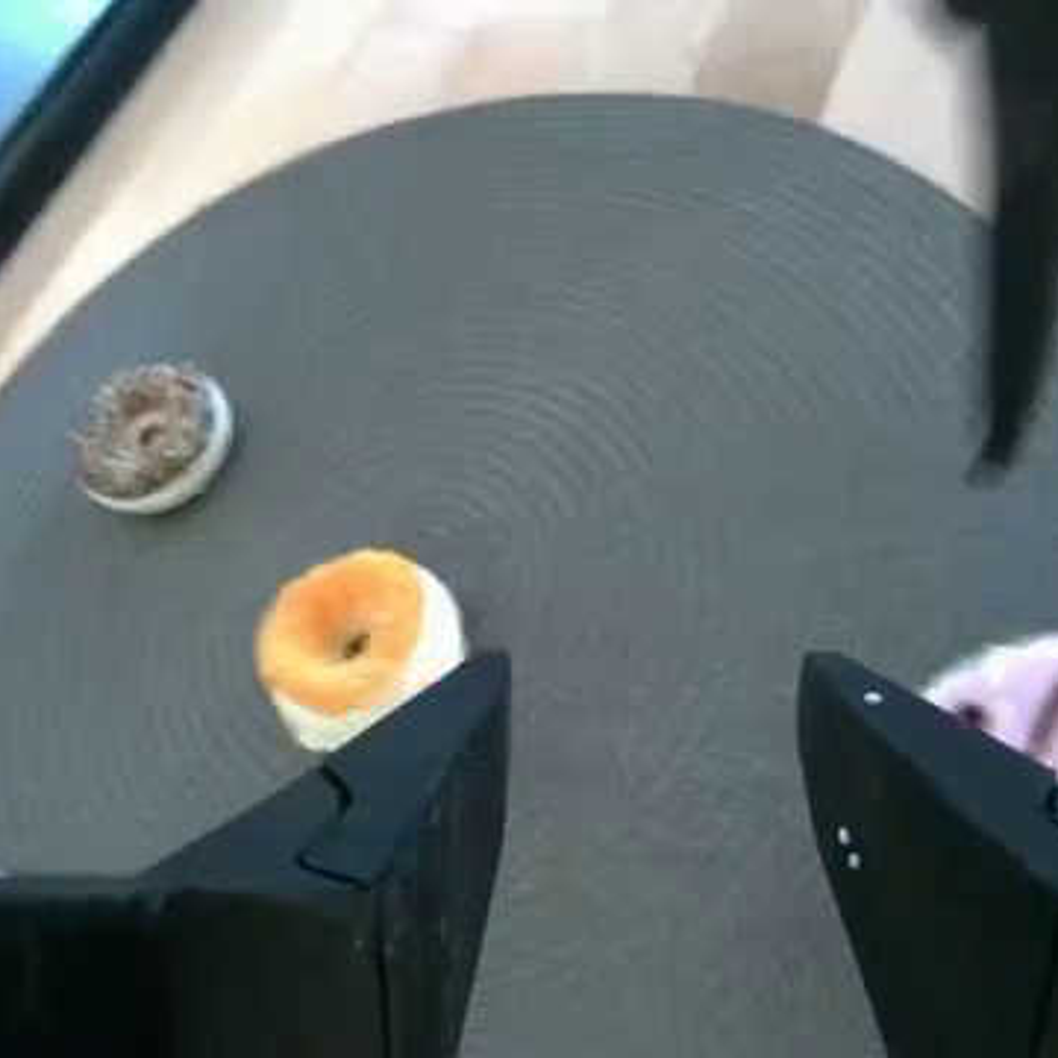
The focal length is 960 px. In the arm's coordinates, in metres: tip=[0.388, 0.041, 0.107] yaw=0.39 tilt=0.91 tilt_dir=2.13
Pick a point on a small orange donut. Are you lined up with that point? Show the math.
Small orange donut: at (354, 636)
Where the gripper would land if lowered vertically: (725, 894)
Error right in the image ≈ -0.084 m
Error up in the image ≈ 0.059 m
Image right, in the arm's axes = (cos(yaw), sin(yaw)) = (cos(0.39), sin(0.39)) = (0.925, 0.380)
Image up, in the arm's axes = (-sin(yaw), cos(yaw)) = (-0.380, 0.925)
Move = error right × image right + error up × image up = -0.084 × (0.925, 0.380) + 0.059 × (-0.380, 0.925) = (-0.100, 0.023) m
New position = tip + move = (0.388, 0.041) + (-0.100, 0.023) = (0.288, 0.064) m
Distance to move = √((-0.100)² + 0.023²) = 0.103 m
Lined up (within 0.02 m)? 0.103 ≥ 0.02, so no
